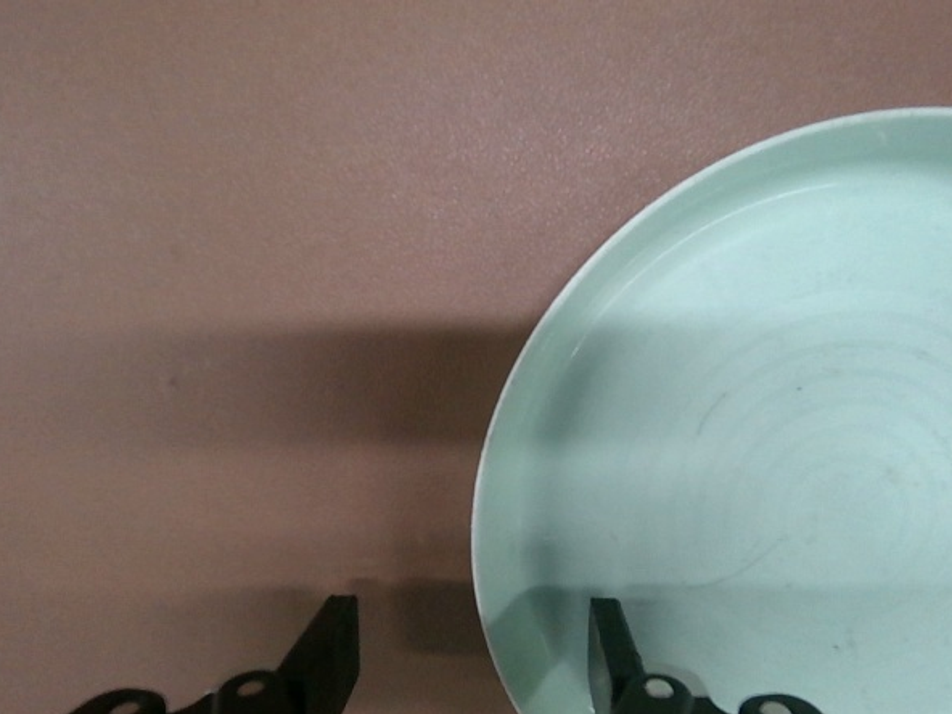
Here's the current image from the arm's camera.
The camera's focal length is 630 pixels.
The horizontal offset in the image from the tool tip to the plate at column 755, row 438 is 7 centimetres right.
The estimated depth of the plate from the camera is 15 centimetres.
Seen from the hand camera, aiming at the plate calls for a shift up.
